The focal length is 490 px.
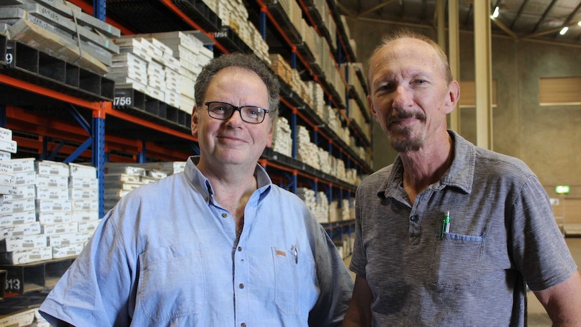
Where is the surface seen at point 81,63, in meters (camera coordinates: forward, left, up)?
(3.02, 1.30, 0.62)

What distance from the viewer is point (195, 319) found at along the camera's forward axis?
5.44 feet

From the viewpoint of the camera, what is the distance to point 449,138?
1946mm

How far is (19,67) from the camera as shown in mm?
2418

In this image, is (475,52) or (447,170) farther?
(475,52)

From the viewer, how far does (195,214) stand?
5.95ft

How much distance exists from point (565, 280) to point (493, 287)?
223 mm

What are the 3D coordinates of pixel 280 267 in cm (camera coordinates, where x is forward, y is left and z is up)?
(184, 4, -39)

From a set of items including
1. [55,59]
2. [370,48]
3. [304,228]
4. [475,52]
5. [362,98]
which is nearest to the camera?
[304,228]

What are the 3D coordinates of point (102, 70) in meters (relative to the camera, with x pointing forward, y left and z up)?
(3.20, 1.23, 0.61)

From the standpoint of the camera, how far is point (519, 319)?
5.52 ft

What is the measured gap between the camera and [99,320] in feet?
5.46

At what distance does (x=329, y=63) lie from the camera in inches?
431

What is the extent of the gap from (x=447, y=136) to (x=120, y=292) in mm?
1351

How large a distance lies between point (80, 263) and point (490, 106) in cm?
604

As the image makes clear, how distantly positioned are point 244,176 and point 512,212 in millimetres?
983

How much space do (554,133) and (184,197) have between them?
856 inches

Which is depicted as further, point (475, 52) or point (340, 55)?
point (340, 55)

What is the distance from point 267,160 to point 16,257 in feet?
14.2

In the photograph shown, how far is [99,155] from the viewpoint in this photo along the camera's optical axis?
332 cm

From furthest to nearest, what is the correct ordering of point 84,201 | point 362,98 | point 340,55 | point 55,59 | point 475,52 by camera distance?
1. point 362,98
2. point 340,55
3. point 475,52
4. point 84,201
5. point 55,59

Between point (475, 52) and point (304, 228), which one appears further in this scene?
point (475, 52)

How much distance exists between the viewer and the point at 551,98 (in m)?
20.6
